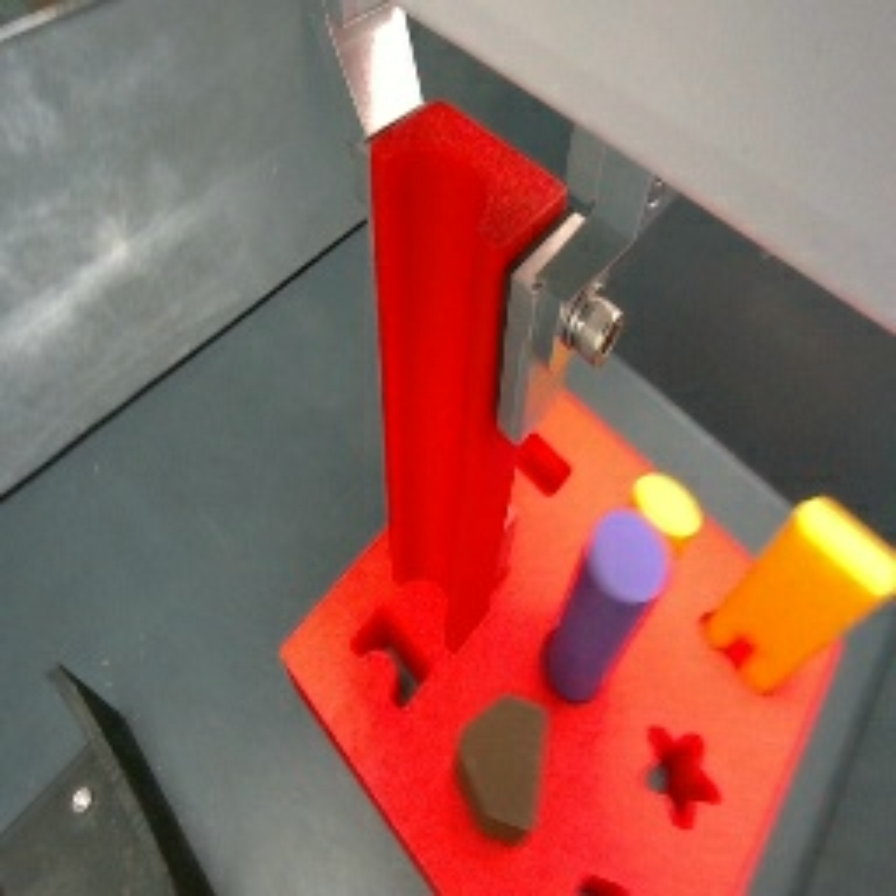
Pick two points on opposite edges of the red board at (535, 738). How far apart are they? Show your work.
Real size ~ 23.5 cm
Opposite edges: (411, 850), (741, 553)
Size in the image = sqrt((741 - 411)**2 + (850 - 553)**2) = 444 px
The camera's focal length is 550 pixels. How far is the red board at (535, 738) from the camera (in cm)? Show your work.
Depth = focal length * real size / size in the image = 550 * 23.5 / 444 = 29.1 cm
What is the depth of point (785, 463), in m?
0.406
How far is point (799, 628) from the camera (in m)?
0.260
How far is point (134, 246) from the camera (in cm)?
43.4
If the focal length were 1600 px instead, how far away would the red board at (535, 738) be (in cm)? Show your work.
Depth = focal length * real size / size in the image = 1600 * 23.5 / 444 = 84.7 cm
